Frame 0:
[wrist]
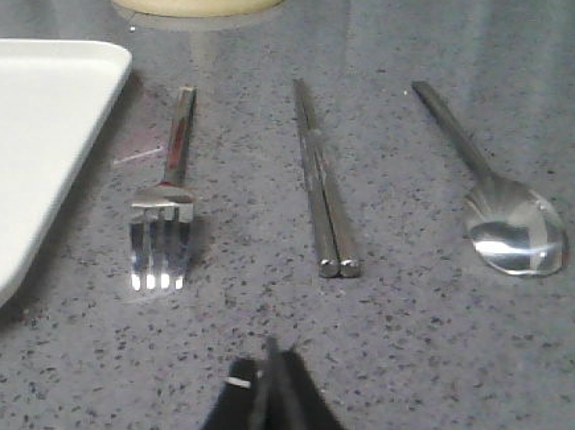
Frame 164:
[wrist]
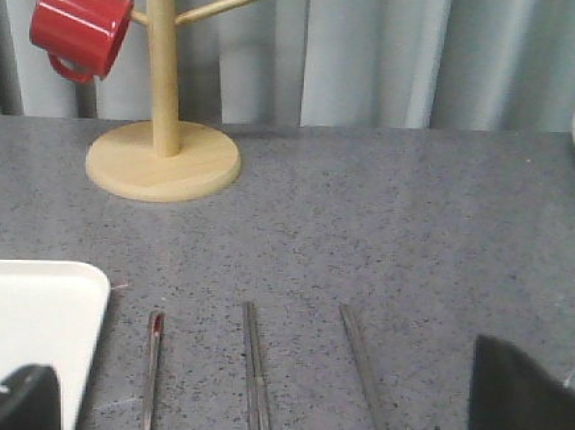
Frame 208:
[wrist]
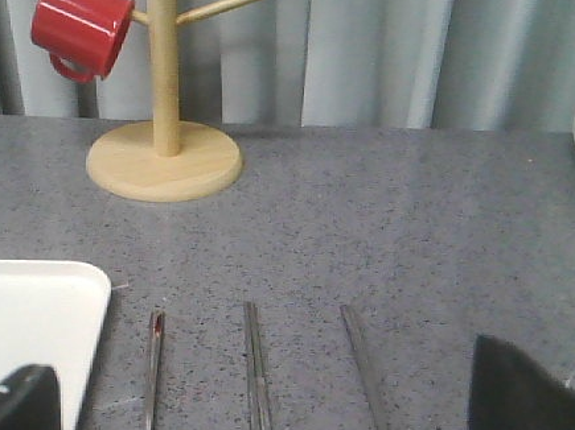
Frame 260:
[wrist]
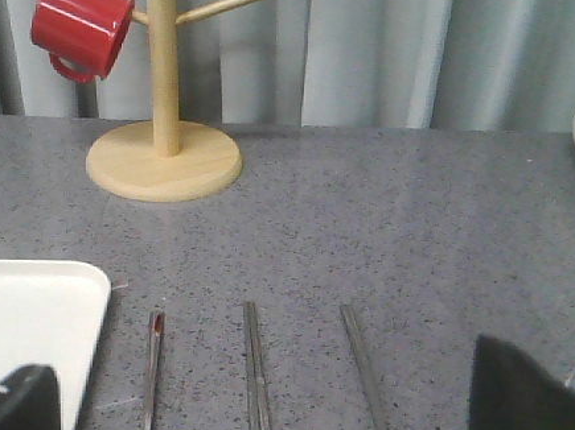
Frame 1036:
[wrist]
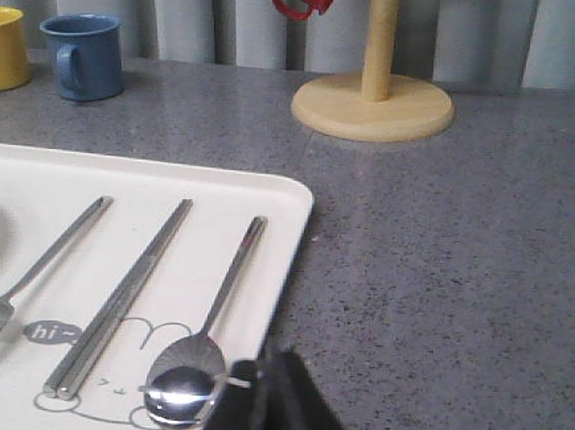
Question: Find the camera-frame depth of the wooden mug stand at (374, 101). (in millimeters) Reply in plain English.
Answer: Somewhere near 609 mm.

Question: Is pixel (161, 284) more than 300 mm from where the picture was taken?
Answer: Yep

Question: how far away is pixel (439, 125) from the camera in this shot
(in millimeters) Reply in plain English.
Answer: It's roughly 581 mm from the lens.

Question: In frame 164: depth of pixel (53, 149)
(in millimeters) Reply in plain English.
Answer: The depth is 643 mm.

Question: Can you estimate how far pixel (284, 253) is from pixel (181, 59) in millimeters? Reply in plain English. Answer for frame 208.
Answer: Roughly 296 mm in a straight line.

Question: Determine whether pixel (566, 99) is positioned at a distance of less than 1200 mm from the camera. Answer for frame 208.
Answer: Yep

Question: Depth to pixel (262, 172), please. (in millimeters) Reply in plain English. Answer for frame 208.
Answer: That's 633 mm.

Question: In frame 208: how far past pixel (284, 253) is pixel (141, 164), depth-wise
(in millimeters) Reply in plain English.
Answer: Depth difference is 82 mm.

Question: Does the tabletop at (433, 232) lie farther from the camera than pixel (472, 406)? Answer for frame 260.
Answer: Yep

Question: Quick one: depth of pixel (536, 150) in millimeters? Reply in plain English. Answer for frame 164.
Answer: Somewhere near 712 mm.

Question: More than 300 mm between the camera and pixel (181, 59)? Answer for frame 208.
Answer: Yep

